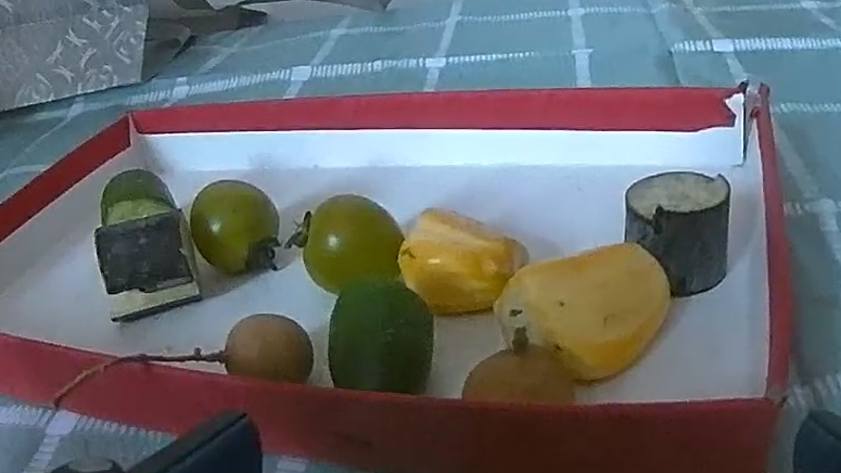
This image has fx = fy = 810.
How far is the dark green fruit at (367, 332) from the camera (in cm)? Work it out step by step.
Physical span ~ 2.9 cm
Edge pixels: (329, 330), (433, 338)
Span in pixels = sqrt((433 - 329)**2 + (338 - 330)**2) = 104 px
Distance = focal length * physical span / span in pixels = 810 * 2.9 / 104 = 22.6 cm
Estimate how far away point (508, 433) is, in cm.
18.3
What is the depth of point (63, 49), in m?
0.509
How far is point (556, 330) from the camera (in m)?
0.223
